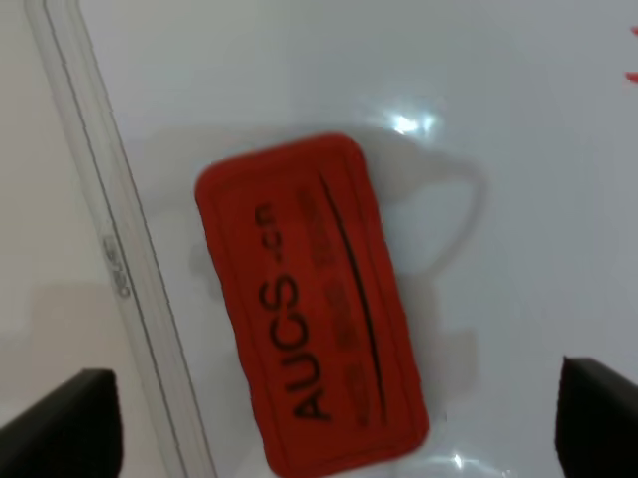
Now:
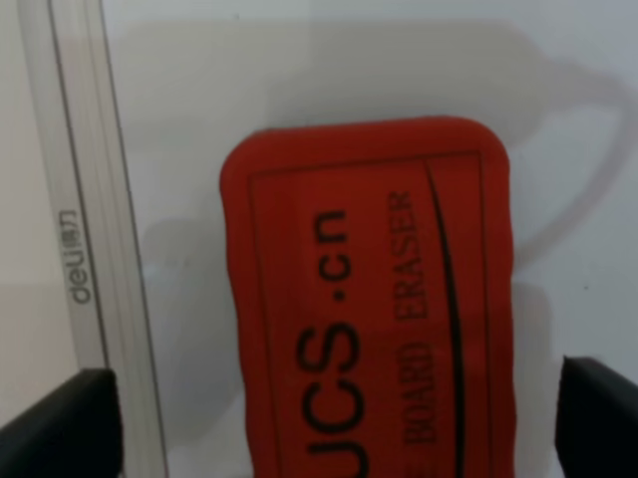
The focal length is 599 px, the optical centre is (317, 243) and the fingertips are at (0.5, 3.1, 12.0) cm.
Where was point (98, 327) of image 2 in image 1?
[138, 313]
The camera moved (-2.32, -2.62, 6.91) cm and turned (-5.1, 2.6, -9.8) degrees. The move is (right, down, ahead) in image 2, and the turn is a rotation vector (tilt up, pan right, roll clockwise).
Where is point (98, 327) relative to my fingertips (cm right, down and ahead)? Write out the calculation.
Match in image 1: (138, 313)
Lens distortion: small
Without the rotation = (138, 313) rotated by (5.1, -2.6, 9.8) degrees = (104, 226)
Shift in y = 226 - 327 = -101 px
Pixels from centre = 226 - 243 = -17 px
Depth = (focal length * move down - pixels from centre * move ahead) / shift = (599 * (-2.62) - (-17) * 6.91) / (-101) = (-1569.38 - (-117.47)) / (-101) = -1451.91 / (-101) = 14.4 cm
Right of the camera = (x - centre x) * depth / focal length = (98 - 317) * 14.4 / 599 = -5.3 cm
Down from the camera = (y - centre y) * depth / focal length = (327 - 243) * 14.4 / 599 = 2.0 cm
Offset = (right, down, depth) - fingertips = (-5.3, 2.0, 14.4) - (0.5, 3.1, 12.0) = (-5.8, -1.1, 2.4) cm
Between the fingers? no
